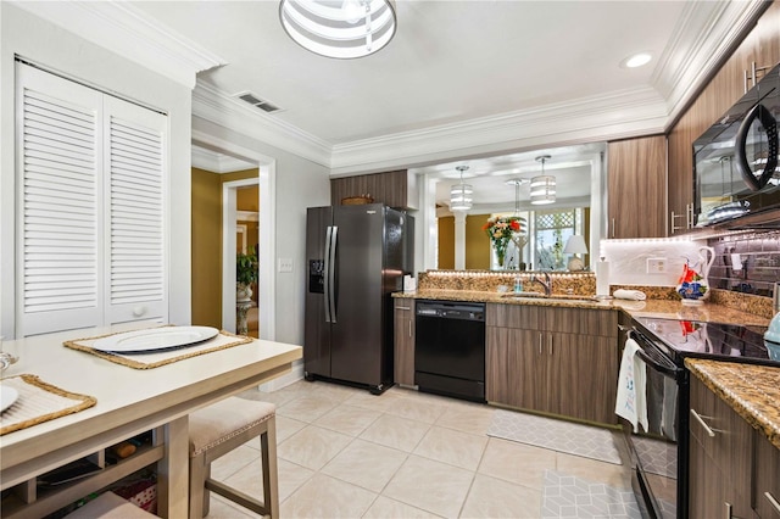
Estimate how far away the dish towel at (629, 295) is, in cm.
283.1
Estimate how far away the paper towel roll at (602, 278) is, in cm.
299.3
